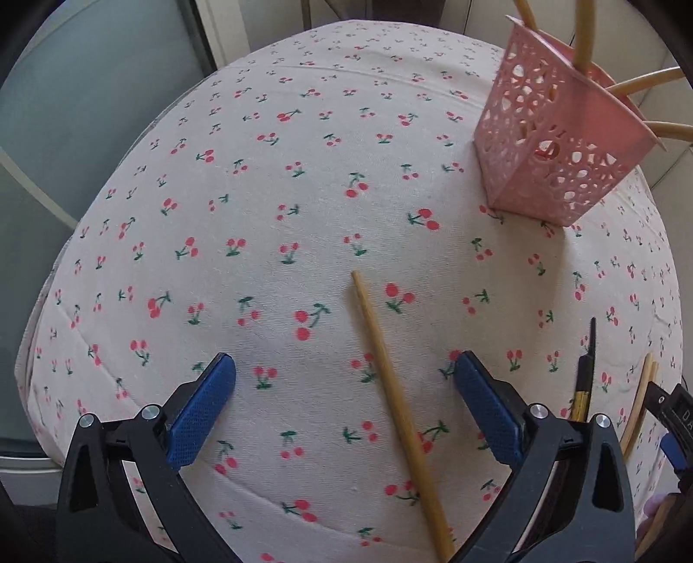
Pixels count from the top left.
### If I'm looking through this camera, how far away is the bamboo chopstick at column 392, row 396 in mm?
approximately 105 millimetres

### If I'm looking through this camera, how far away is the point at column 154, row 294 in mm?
approximately 122 millimetres

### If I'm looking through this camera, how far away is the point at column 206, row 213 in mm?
approximately 139 millimetres

